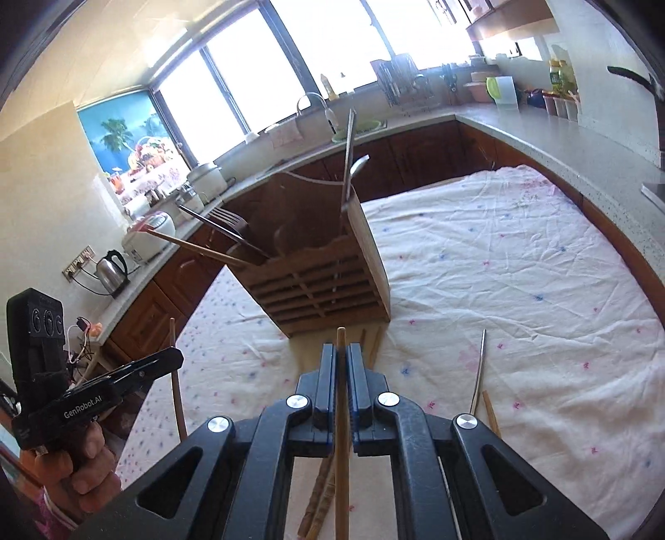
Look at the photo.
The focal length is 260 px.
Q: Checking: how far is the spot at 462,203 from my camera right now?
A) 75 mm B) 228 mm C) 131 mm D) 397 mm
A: D
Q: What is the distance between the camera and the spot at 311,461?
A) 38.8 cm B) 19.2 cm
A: B
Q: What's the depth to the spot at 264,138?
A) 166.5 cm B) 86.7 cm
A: A
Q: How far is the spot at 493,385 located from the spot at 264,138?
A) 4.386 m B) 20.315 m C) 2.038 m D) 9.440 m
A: C
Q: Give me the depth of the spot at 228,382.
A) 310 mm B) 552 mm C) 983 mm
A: A
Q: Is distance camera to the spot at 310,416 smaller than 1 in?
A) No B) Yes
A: A
